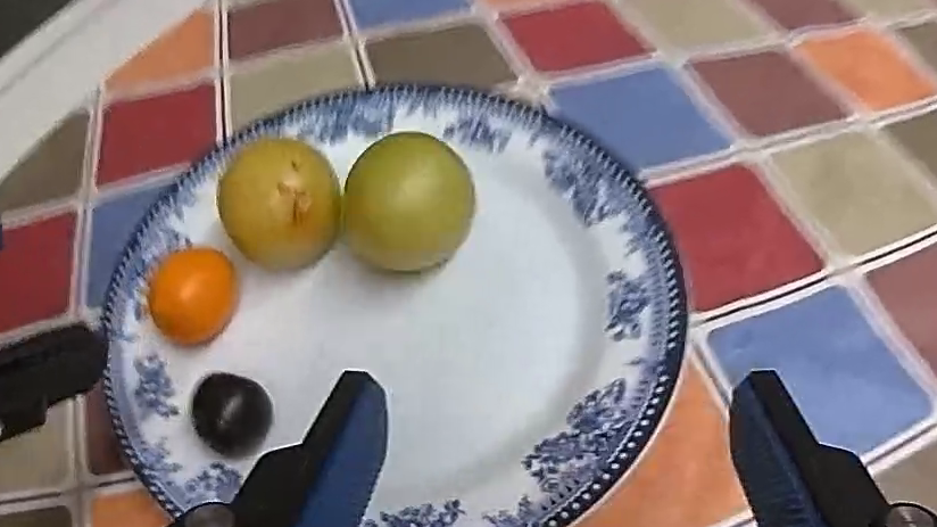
If I want to set a napkin beside the big green-yellow fruit located at (412, 200) on the side away from the small orange located at (191, 283), which side of the big green-yellow fruit located at (412, 200) is that in the image, right or left?

Right.

In the camera image, the big green-yellow fruit located at (412, 200) is present on which side of the small orange located at (191, 283): right or left?

Right.

